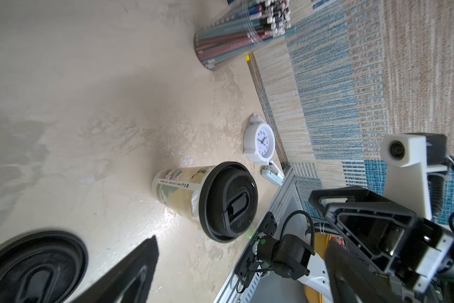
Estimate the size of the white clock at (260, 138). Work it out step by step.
True size ≈ 11.0 cm
Edges: (252, 160), (266, 123)
Apparent size = √((266 − 252)² + (160 − 123)²) = 40 px
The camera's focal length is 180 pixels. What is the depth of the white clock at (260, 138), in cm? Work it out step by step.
Distance from the camera = focal length × true size / apparent size = 180 × 11.0 / 40 = 49.5 cm
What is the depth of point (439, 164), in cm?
18.6
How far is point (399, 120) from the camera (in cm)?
42.6
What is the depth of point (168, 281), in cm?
31.9
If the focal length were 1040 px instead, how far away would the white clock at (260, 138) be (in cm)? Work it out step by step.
Distance from the camera = focal length × true size / apparent size = 1040 × 11.0 / 40 = 286.0 cm
